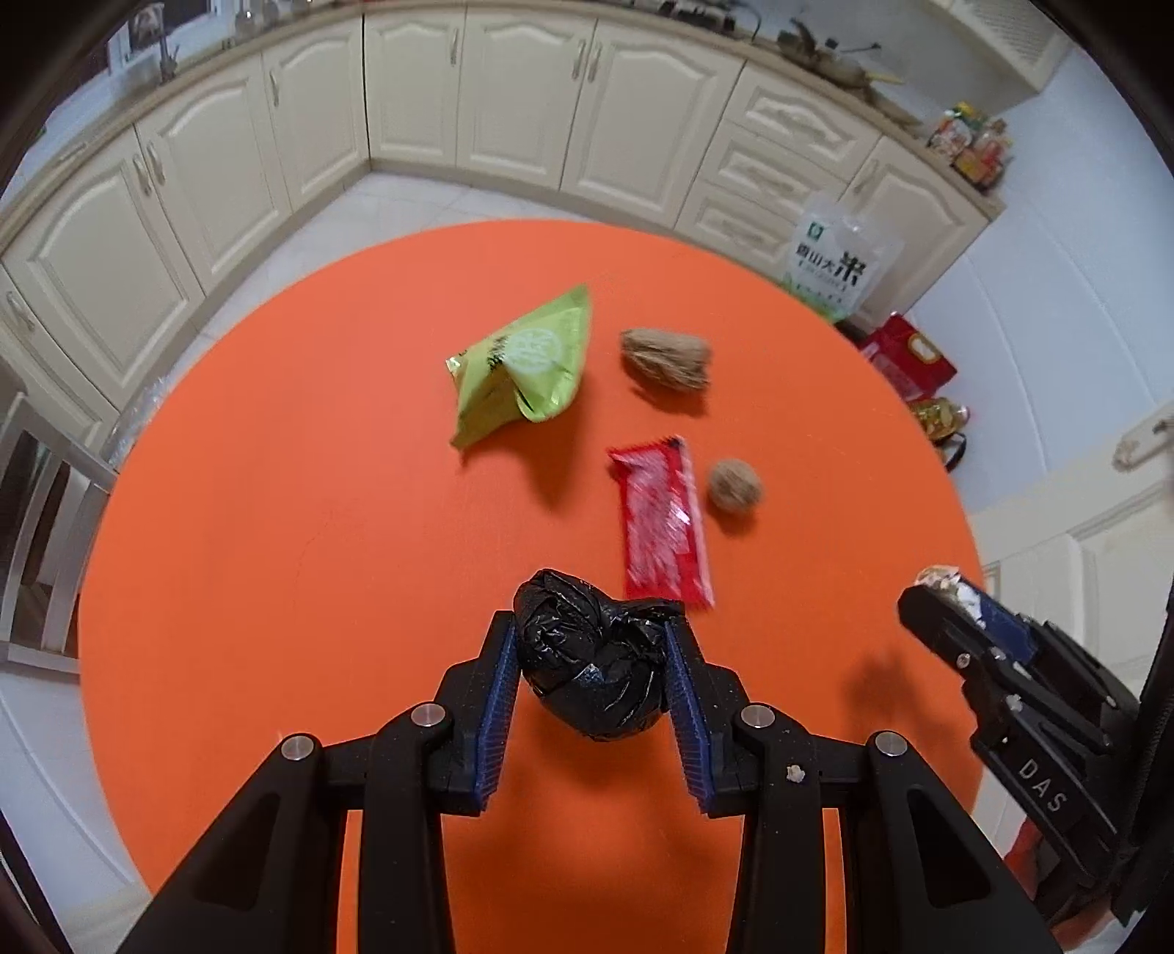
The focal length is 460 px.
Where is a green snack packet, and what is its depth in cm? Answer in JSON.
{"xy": [522, 364], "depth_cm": 17.5}
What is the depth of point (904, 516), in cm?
24.5
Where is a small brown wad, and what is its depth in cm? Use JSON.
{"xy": [734, 485], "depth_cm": 20.0}
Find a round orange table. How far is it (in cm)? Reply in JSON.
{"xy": [294, 551], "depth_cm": 17.5}
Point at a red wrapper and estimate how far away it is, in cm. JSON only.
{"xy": [661, 522], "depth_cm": 20.3}
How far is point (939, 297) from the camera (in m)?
0.959
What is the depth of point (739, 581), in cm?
20.7
